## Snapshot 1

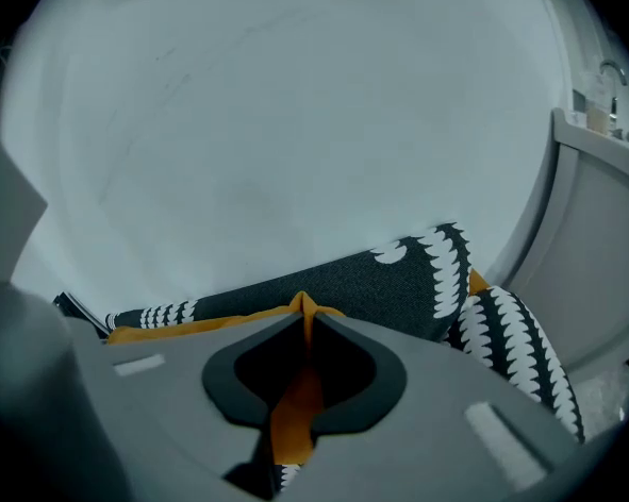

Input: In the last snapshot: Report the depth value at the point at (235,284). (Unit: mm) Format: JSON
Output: {"estimate_mm": 264}
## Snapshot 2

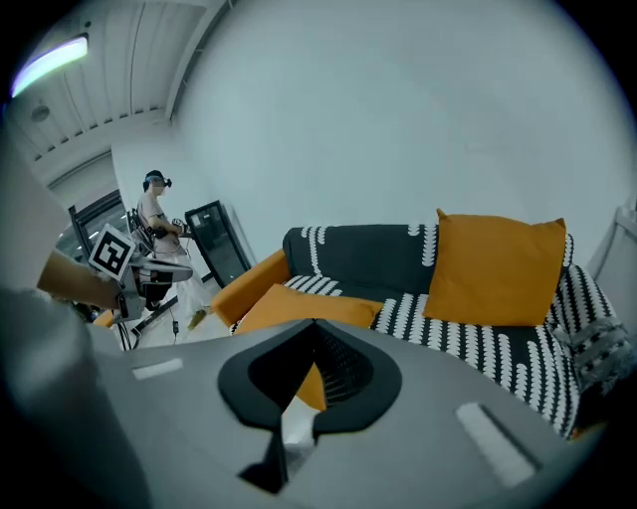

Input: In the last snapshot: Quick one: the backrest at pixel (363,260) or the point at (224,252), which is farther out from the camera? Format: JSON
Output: {"estimate": "point at (224,252)"}
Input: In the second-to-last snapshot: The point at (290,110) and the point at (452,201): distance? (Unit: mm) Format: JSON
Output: {"estimate_mm": 243}
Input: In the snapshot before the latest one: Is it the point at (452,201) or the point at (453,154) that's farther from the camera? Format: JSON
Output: {"estimate": "point at (452,201)"}
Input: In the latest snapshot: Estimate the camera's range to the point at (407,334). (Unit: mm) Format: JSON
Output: {"estimate_mm": 448}
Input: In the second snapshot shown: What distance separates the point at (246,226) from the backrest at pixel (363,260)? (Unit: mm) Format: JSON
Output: {"estimate_mm": 1174}
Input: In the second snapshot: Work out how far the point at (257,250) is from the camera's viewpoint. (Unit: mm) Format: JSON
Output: {"estimate_mm": 1445}
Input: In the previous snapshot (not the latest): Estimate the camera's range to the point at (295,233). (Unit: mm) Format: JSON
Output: {"estimate_mm": 210}
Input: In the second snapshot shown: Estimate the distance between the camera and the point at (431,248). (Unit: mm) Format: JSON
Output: {"estimate_mm": 520}
